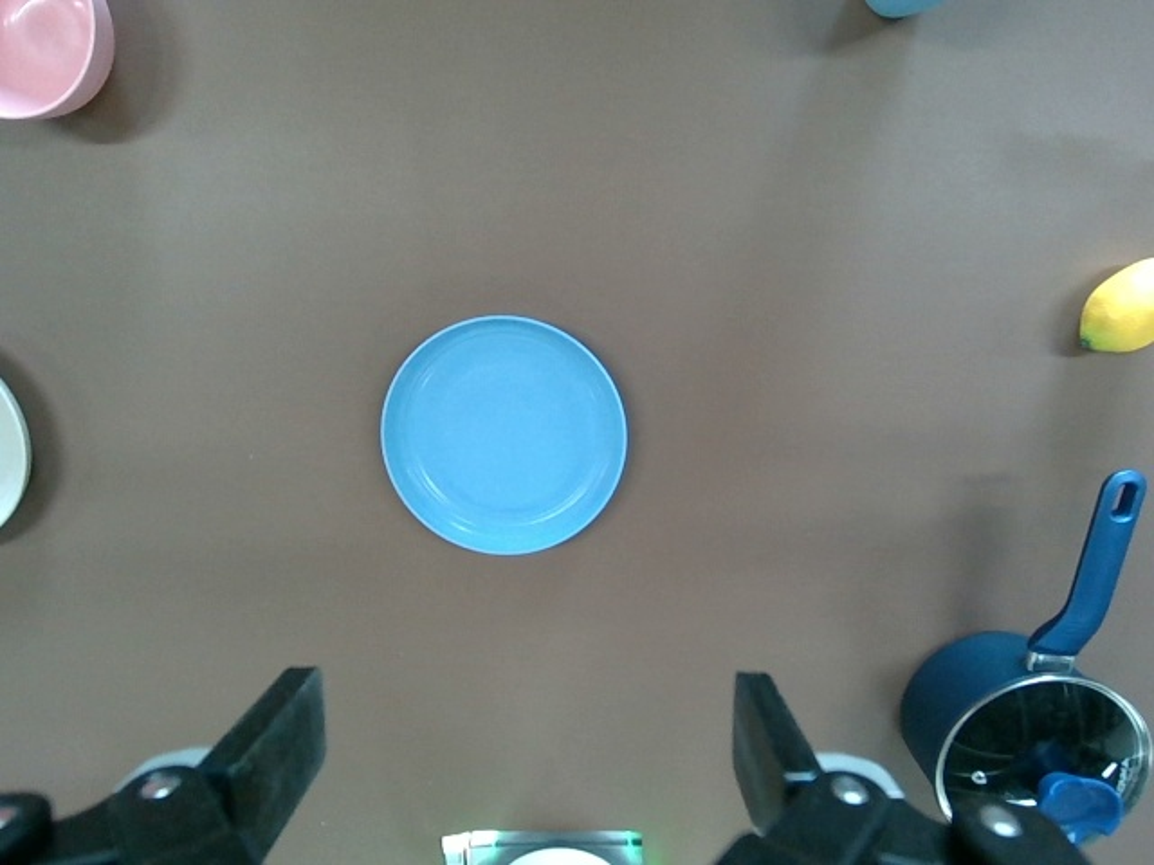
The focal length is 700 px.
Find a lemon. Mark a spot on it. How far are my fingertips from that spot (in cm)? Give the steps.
Where the fingertips would meet: at (535, 689), depth ≈ 16.4 cm
Lemon: at (1120, 307), depth ≈ 52.3 cm
Ahead = object depth - fingertip depth = 52.3 - 16.4 = 35.9 cm
Right of the fingertips ≈ 41.9 cm
Down from the fingertips ≈ -15.7 cm
Distance = √(ahead² + right² + down²) = √(35.9² + 41.9² + (-15.7)²) = 57.4 cm
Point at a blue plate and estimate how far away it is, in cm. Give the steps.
Position in the image: (502, 418)
Edges: (381, 435), (626, 435)
Apparent span = 626 - 381 = 245 px
Physical span ≈ 20.1 cm
Distance = focal length × physical span / apparent span = 700 × 20.1 / 245 = 57.4 cm
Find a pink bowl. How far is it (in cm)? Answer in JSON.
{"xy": [58, 44], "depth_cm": 52.4}
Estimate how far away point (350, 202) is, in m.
0.550
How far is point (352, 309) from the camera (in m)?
0.569
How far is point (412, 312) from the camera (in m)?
0.569
